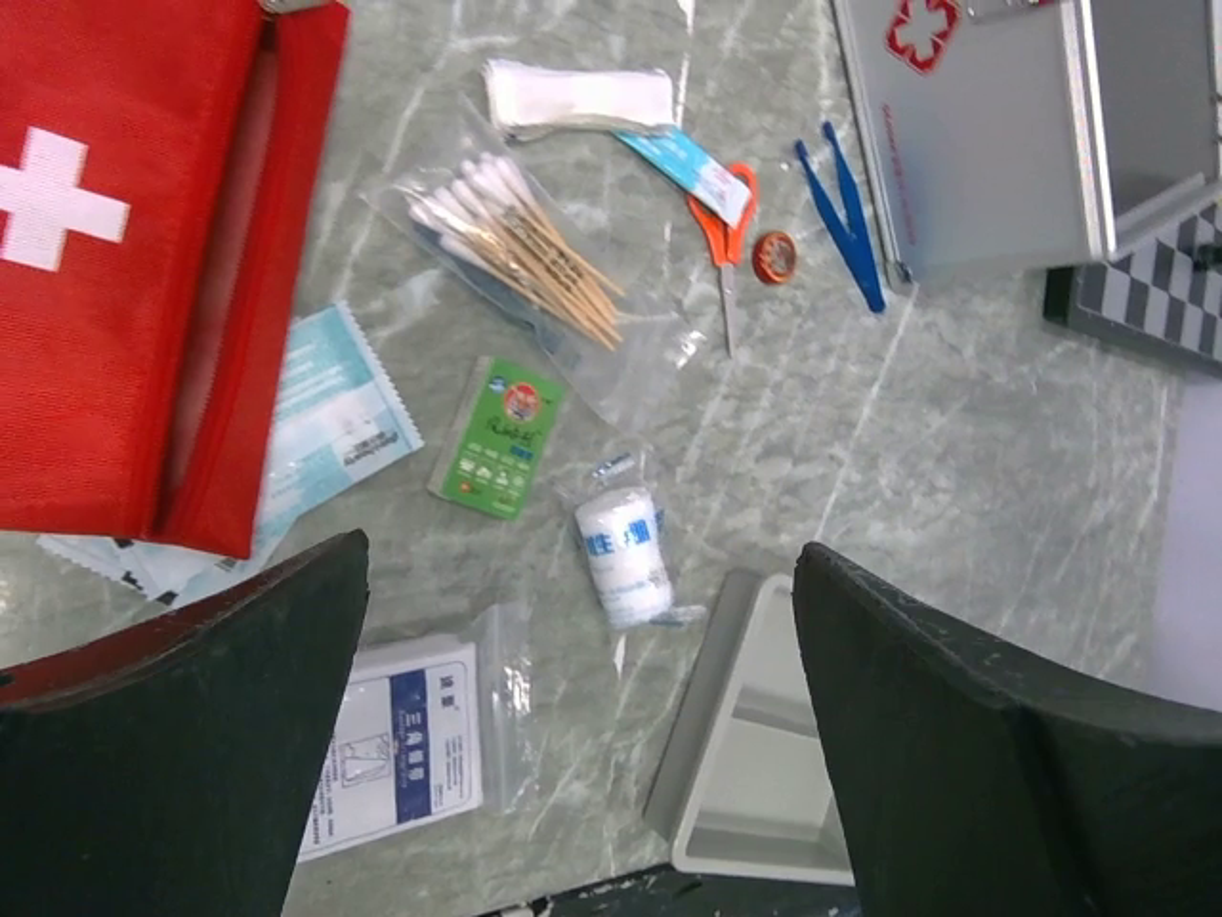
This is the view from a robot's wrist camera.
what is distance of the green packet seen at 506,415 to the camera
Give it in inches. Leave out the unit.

11

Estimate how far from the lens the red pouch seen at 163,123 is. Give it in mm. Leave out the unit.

210

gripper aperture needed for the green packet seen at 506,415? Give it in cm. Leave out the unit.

4

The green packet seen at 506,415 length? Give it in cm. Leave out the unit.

6

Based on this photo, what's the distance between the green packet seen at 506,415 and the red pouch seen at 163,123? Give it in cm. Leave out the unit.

14

